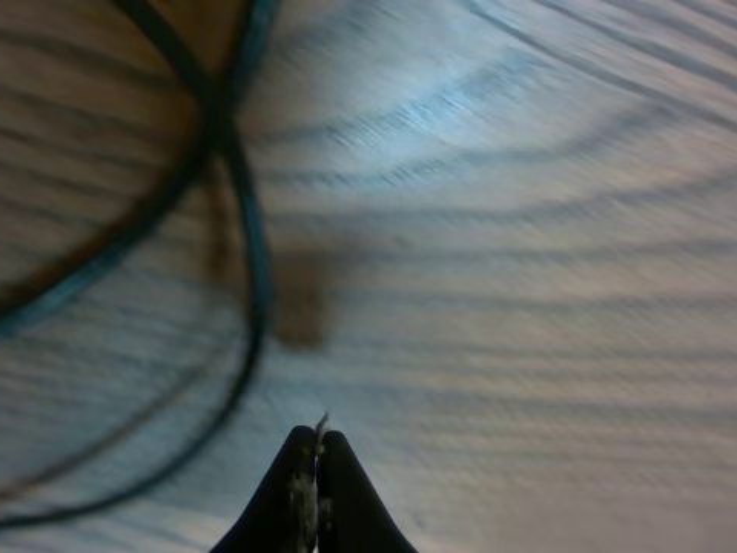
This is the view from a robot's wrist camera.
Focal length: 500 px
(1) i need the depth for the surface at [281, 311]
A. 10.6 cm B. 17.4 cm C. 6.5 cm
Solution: A.
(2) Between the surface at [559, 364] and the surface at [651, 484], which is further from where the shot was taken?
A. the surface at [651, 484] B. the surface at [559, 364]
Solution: A.
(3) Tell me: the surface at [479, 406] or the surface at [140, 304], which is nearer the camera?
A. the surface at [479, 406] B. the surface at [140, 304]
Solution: B.
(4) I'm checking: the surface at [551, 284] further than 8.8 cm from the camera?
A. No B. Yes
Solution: B.
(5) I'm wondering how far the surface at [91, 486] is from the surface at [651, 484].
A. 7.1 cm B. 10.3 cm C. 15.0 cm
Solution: C.
